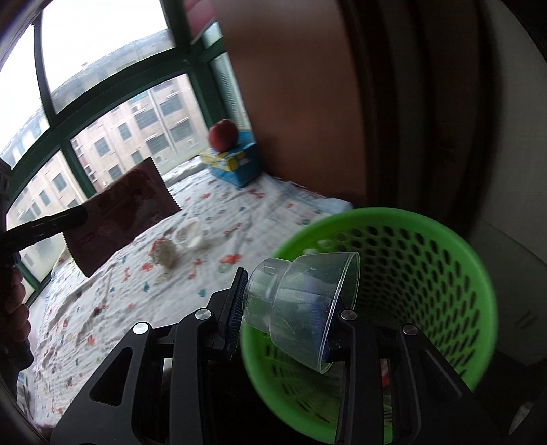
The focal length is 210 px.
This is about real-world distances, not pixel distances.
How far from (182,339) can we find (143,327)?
20 millimetres

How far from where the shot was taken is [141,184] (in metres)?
0.184

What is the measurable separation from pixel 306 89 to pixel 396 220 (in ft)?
0.740

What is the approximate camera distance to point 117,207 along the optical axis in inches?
6.49

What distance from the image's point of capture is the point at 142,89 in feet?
1.867

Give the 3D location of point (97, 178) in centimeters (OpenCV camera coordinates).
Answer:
(-72.6, -17.4, 61.4)

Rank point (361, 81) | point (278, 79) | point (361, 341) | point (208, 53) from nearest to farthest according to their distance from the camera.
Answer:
point (361, 341)
point (361, 81)
point (278, 79)
point (208, 53)

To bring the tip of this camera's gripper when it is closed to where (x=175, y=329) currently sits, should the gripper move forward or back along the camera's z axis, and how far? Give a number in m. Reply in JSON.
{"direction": "back", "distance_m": 0.058}

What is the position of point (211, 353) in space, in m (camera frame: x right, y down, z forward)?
(-0.023, 0.048, 0.063)

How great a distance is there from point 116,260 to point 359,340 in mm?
614

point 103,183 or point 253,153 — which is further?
point 103,183

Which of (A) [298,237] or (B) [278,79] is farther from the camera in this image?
(B) [278,79]

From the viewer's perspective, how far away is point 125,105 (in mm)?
577

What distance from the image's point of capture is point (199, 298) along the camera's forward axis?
0.288m

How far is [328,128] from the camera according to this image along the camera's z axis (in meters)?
0.287

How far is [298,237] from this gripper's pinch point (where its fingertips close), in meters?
0.128

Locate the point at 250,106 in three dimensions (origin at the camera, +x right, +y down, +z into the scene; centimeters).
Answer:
(-5.6, -24.9, 40.8)

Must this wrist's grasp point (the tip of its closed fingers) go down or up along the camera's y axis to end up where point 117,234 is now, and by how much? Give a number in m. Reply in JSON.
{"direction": "up", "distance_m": 0.023}

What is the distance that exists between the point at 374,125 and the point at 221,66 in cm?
75.3

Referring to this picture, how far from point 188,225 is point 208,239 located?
5.0 cm

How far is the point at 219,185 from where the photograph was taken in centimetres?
58.3

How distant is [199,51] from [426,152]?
89.4 cm

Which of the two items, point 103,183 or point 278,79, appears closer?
point 278,79

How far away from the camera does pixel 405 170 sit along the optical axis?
13.70 inches

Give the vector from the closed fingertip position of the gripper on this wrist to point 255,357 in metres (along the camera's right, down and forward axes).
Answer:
(-0.019, 0.083, 0.028)

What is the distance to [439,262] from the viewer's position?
21.1 centimetres

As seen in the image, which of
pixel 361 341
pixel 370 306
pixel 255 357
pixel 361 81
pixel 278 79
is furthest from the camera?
pixel 370 306
